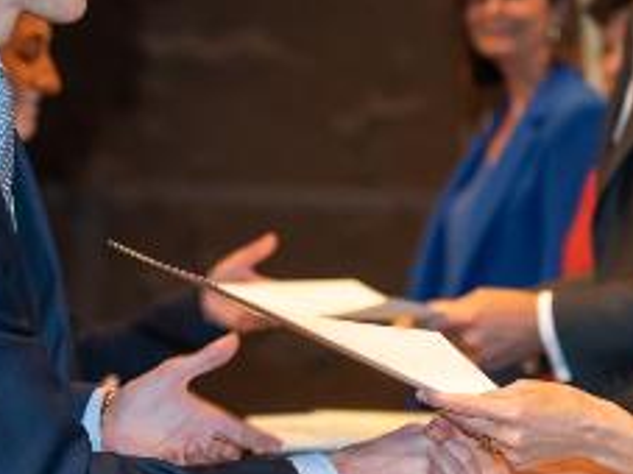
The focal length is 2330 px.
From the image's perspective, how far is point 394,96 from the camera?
22.8 feet

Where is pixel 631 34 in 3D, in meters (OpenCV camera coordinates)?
(0.51, -0.32, 3.74)

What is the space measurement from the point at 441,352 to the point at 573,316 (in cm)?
101

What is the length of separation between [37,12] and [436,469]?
663mm

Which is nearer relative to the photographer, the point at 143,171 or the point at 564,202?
the point at 564,202

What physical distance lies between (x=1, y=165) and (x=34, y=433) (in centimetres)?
35

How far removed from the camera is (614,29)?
18.8ft

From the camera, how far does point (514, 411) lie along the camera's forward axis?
2280 millimetres

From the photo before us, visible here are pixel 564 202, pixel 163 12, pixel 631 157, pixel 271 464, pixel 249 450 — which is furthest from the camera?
pixel 163 12

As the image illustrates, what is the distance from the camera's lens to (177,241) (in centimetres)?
699

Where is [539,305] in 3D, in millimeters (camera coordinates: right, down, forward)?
(333, 102, 3474)

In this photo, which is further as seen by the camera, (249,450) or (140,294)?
(140,294)

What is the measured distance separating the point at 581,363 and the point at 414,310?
0.26 m

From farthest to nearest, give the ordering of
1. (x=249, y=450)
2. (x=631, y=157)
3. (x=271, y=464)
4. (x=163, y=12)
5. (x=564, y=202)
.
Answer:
(x=163, y=12)
(x=564, y=202)
(x=631, y=157)
(x=249, y=450)
(x=271, y=464)

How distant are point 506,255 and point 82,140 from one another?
7.47ft

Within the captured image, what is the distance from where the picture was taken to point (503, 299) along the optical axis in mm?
3532

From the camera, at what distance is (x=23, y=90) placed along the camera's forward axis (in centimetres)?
356

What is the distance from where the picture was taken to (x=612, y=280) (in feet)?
11.2

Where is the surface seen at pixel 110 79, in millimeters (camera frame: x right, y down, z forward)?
(-610, -466, 6922)

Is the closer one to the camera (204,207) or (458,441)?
(458,441)

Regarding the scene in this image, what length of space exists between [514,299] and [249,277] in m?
0.40

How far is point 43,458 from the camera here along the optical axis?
2.13 meters

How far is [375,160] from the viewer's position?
6.96m
